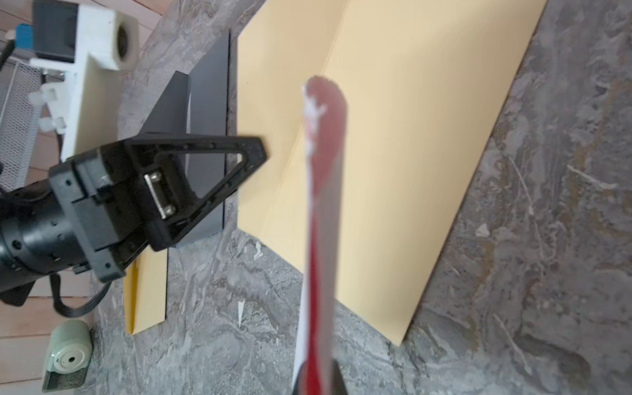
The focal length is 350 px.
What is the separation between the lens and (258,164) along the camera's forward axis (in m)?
0.239

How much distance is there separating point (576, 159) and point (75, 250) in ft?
0.872

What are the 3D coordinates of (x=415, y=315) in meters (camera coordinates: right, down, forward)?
(0.051, 0.056, 0.183)

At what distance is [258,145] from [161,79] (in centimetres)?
44.4

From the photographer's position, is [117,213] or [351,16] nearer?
[117,213]

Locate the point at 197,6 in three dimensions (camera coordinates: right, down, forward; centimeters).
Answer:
(-17.5, -26.4, 51.3)

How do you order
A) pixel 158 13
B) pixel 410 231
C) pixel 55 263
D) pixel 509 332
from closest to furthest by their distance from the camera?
pixel 509 332 < pixel 410 231 < pixel 55 263 < pixel 158 13

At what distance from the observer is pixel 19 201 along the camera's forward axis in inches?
8.38

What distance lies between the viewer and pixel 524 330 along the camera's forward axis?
14.6cm

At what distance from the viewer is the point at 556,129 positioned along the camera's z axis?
0.147 meters

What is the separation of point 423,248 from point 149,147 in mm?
164

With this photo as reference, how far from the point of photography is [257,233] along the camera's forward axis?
301 millimetres

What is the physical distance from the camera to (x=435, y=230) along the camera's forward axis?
0.595 feet

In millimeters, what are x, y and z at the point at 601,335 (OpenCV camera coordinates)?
(103, 46, 128)

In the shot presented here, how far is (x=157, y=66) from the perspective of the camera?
617 mm

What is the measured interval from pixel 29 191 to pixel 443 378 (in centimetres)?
25.0

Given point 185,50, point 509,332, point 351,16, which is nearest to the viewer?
point 509,332

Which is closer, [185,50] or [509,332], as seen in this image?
[509,332]

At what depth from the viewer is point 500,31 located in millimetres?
168

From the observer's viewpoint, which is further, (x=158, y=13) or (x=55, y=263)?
(x=158, y=13)

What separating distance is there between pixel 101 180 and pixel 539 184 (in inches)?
8.33

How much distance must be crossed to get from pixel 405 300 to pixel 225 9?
395mm

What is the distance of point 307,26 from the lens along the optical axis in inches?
9.68
